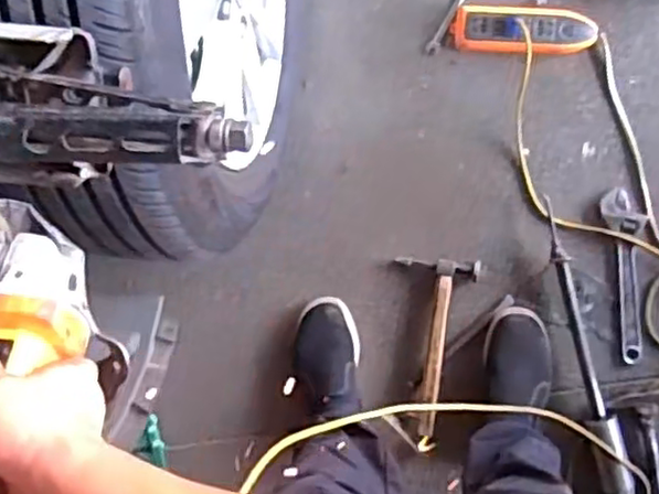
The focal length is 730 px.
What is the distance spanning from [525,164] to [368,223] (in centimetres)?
28.6

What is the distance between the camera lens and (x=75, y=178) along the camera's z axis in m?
0.659

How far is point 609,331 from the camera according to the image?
3.976 feet

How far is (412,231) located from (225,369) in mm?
418

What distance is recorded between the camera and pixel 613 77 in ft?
3.874

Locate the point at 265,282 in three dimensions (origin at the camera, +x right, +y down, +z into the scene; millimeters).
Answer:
(-110, 62, 1315)

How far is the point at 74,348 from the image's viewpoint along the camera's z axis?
530 mm

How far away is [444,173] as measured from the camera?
123.5 centimetres

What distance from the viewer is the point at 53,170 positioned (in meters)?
0.658

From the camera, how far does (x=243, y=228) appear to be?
997 millimetres

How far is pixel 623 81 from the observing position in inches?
46.64

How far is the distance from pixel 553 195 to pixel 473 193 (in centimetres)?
13.7

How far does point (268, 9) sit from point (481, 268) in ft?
1.777

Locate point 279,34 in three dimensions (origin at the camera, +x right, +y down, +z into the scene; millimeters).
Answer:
(-76, -337, 1150)

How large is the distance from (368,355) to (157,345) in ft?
1.201

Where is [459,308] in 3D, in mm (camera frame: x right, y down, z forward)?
(221, 101, 1219)

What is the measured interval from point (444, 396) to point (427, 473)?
147mm

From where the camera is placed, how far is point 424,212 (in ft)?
4.080
